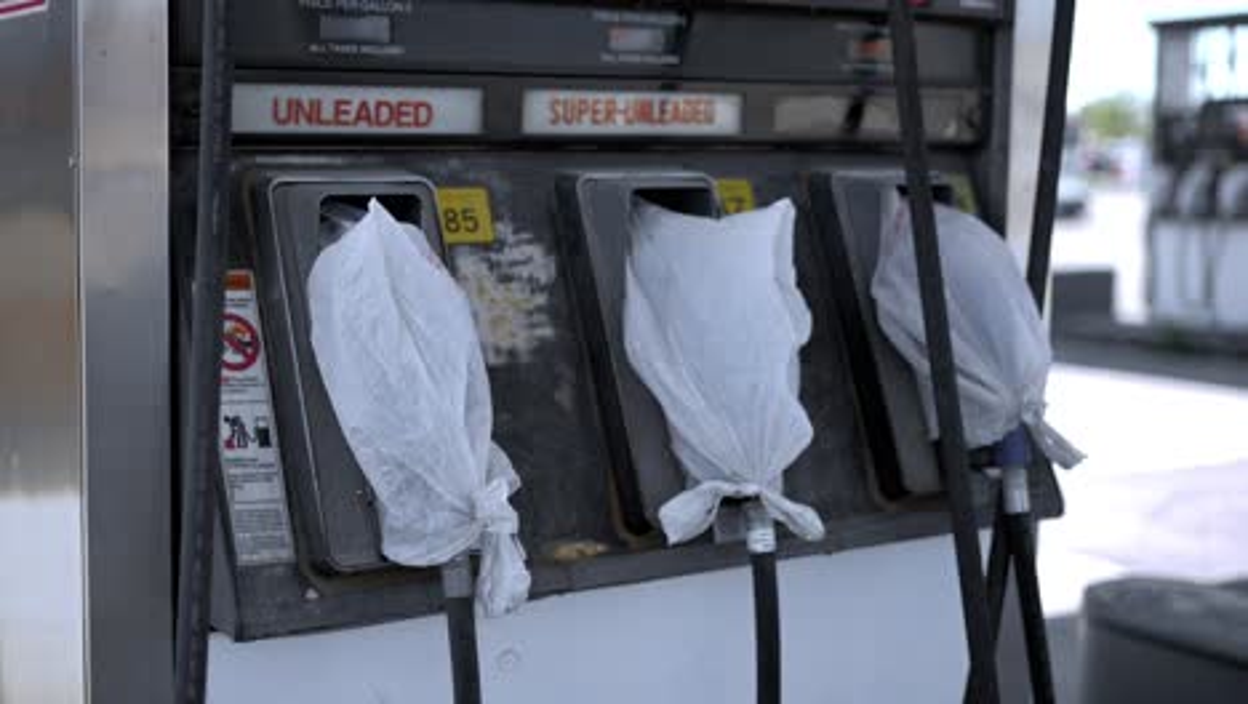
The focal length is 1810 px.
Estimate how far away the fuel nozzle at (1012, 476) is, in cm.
300.3
